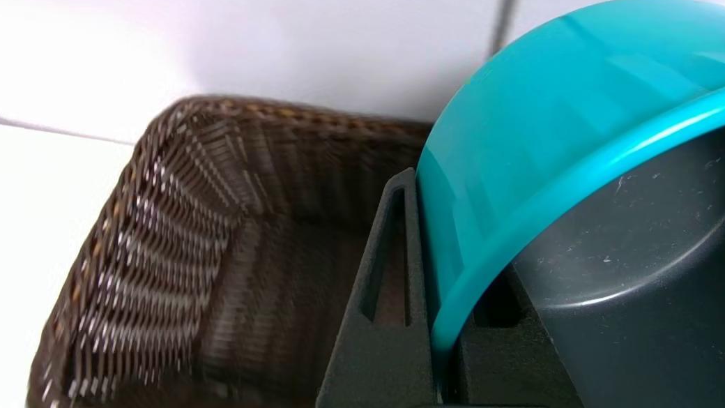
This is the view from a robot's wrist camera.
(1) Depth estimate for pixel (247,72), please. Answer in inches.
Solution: 12.2
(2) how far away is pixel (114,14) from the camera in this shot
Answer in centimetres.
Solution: 28.9
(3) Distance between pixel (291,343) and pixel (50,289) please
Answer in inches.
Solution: 7.6
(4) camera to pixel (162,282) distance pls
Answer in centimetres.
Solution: 30.9
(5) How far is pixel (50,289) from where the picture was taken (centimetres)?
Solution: 35.7
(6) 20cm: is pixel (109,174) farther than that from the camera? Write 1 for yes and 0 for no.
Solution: 1
